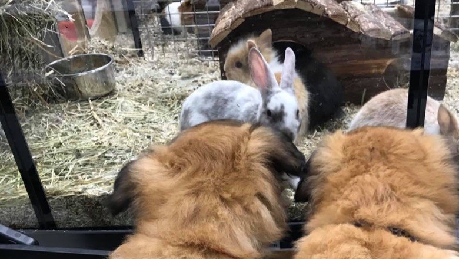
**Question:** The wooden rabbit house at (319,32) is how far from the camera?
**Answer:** 1.22 meters

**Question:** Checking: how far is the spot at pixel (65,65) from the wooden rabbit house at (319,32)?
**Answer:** 0.52 meters

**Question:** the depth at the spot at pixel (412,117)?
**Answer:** 1.24 meters

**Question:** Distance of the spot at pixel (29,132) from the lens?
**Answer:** 1.32 meters

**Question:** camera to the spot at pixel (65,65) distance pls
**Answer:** 1.34 meters

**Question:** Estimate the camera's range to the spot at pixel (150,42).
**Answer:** 1.34 meters

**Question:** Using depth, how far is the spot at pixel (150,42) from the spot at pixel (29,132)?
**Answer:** 0.30 meters

